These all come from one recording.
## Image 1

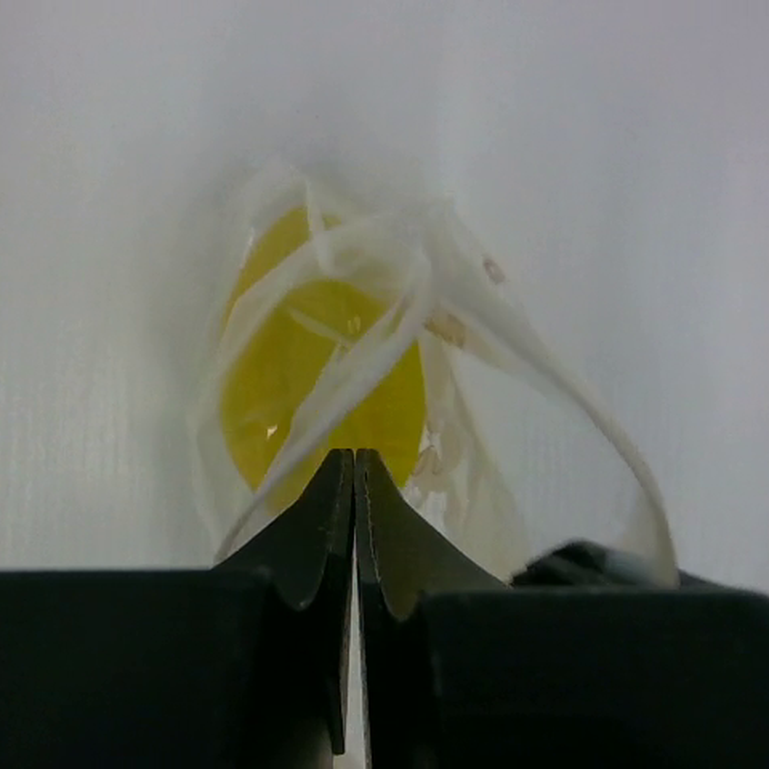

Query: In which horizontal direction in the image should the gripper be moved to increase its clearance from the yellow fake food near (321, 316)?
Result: right
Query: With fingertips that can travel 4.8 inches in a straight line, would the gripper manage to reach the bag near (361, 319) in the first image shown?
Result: yes
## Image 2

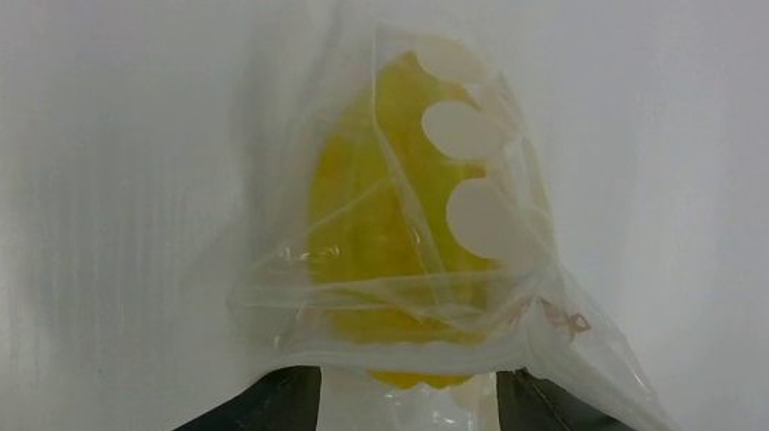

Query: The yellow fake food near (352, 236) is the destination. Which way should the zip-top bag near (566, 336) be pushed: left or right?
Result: left
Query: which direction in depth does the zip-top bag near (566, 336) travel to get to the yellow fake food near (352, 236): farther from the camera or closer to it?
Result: closer
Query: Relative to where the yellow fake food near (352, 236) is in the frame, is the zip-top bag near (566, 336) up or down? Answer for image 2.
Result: down
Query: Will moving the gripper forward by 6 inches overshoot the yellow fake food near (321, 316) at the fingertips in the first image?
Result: yes
